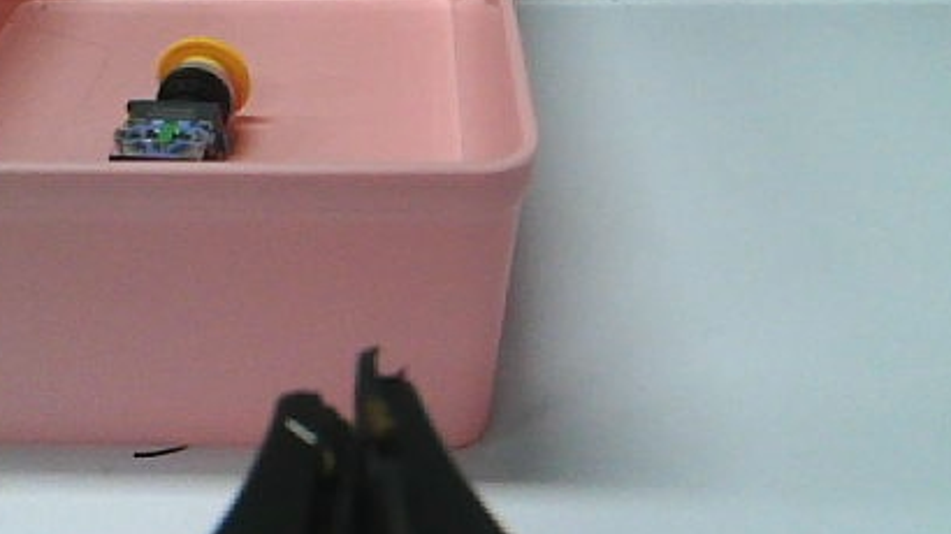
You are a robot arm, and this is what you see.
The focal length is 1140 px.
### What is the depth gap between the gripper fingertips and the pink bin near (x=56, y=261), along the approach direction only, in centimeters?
About 15.7 centimeters

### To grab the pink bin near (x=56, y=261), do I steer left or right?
Left

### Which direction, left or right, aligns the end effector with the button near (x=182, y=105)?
Left

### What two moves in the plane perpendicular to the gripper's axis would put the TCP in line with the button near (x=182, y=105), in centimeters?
Left: 6.0 centimeters / down: 5.7 centimeters

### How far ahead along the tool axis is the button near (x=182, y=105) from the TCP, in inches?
About 12.0 inches

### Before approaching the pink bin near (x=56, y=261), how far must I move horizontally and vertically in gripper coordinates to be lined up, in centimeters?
Left: 7.1 centimeters / down: 5.1 centimeters

